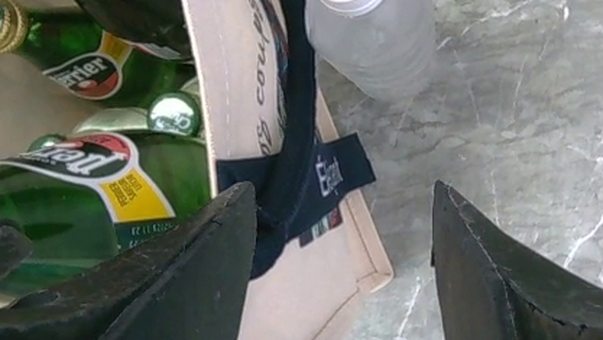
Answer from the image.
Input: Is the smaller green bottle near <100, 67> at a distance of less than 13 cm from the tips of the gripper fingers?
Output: No
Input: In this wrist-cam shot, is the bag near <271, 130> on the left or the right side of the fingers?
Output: Left
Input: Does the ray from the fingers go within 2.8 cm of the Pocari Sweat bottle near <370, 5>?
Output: Yes
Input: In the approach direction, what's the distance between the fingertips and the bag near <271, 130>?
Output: 5.9 cm
